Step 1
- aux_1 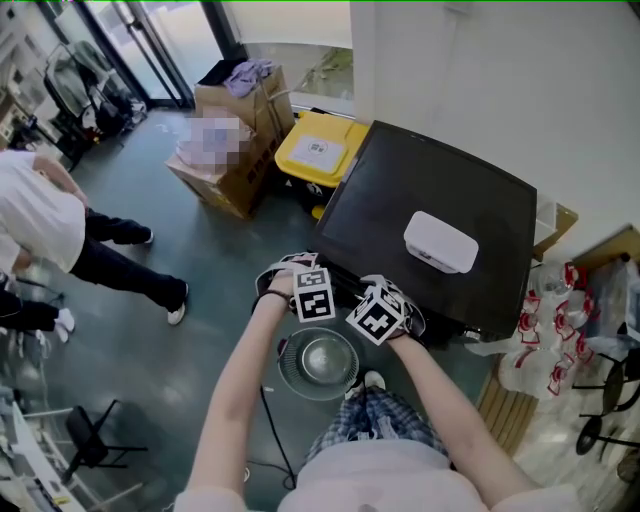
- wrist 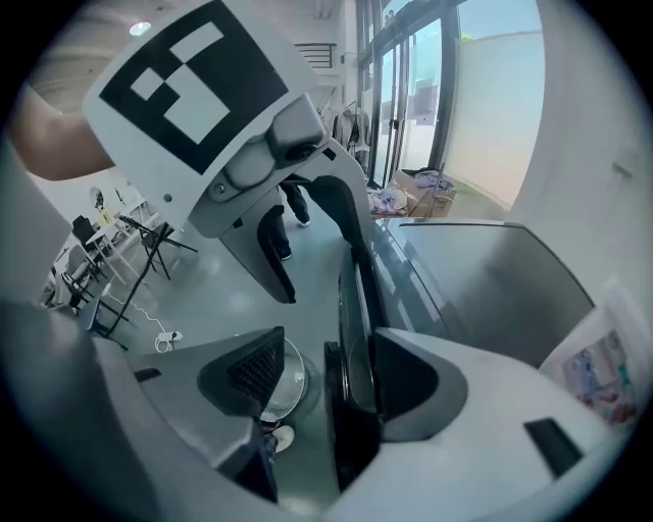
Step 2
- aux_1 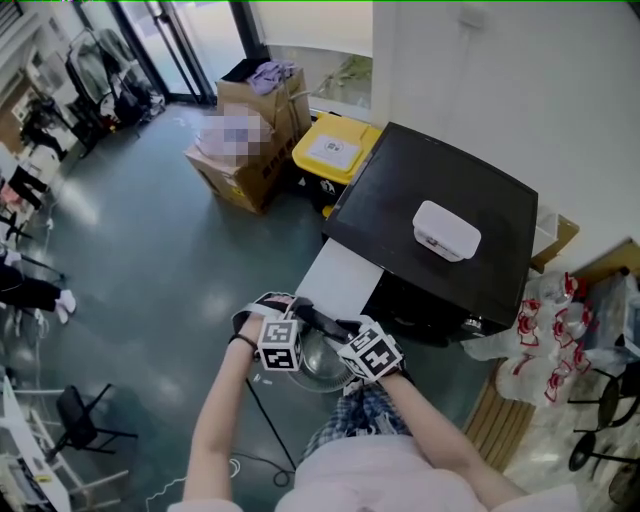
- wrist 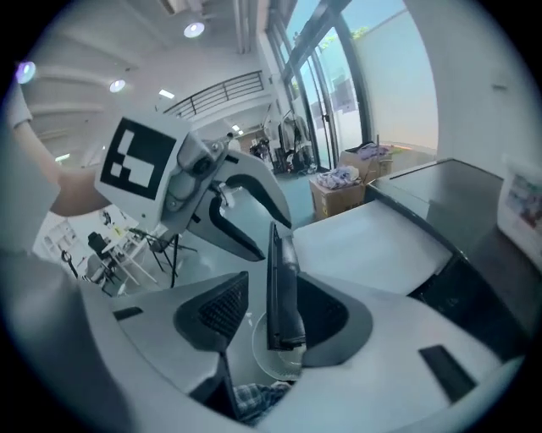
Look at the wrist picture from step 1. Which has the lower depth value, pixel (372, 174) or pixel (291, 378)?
Pixel (291, 378)

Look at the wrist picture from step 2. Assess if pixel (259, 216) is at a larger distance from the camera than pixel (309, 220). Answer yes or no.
Yes

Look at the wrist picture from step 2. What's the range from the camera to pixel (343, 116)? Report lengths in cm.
Approximately 148.6 cm

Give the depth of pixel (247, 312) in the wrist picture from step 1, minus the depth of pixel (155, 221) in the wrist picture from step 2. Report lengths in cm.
90.8 cm

